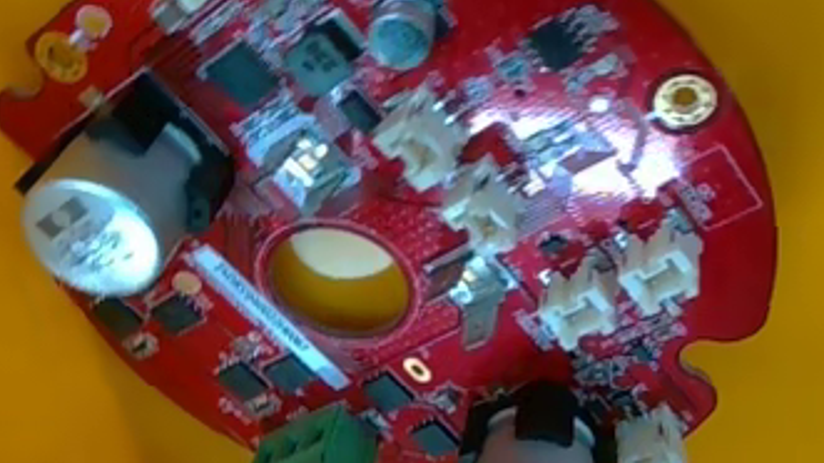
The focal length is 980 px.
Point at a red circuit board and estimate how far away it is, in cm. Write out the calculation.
Pixel: (583, 158)
Endpoints: (73, 0), (680, 352)
Apparent size = √((680 - 73)² + (352 - 0)²) = 702 px
Actual size ≈ 8.2 cm
Depth = focal length × actual size / apparent size = 980 × 8.2 / 702 = 11.4 cm
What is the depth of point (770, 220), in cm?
11.0
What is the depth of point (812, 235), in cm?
12.9
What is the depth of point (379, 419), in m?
0.139
